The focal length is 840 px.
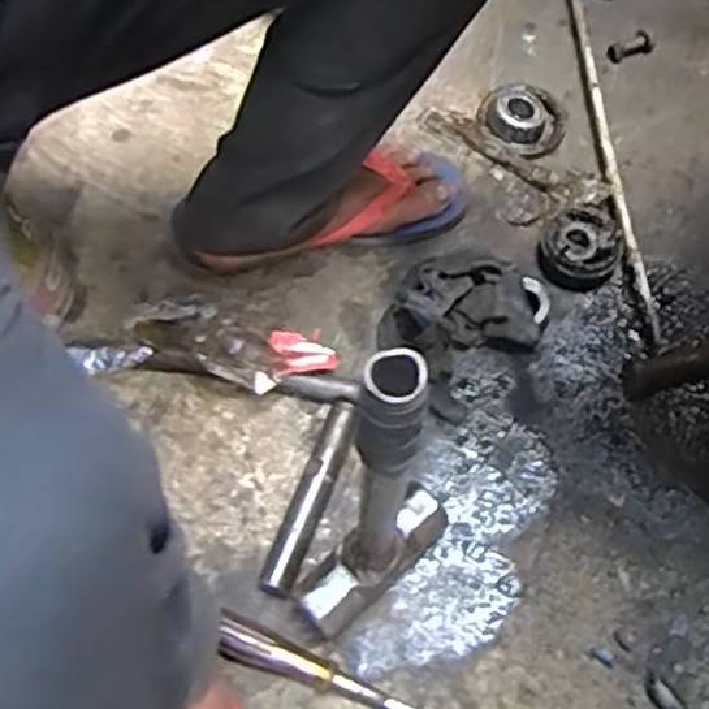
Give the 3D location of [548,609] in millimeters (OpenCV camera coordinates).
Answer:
(150, 197, 630)

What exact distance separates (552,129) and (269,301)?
0.330m

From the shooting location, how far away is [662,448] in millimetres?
685

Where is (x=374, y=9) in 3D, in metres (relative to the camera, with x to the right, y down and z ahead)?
(0.013, -0.214, 0.532)

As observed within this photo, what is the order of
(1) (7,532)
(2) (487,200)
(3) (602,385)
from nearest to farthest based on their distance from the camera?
(1) (7,532)
(3) (602,385)
(2) (487,200)

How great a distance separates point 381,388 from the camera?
0.351 meters

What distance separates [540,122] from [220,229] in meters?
0.346

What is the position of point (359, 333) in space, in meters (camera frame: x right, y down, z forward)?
(0.006, -0.018, 0.742)

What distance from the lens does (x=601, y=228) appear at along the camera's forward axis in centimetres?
74.4

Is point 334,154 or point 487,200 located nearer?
point 334,154

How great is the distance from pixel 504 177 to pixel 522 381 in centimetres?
21.2

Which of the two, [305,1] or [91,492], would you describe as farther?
[305,1]

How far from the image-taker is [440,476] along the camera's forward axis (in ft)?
2.226

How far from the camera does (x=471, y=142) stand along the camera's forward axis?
2.685ft

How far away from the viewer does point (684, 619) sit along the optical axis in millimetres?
622

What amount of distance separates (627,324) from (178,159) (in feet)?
1.481

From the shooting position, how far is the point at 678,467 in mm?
678

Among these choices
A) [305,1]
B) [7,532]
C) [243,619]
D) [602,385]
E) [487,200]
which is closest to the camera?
[7,532]

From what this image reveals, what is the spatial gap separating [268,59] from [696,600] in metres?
0.508

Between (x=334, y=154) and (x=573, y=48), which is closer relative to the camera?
(x=334, y=154)

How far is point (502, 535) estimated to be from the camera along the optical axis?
2.153 feet

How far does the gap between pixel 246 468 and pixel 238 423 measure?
1.59 inches

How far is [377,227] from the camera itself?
2.522 ft
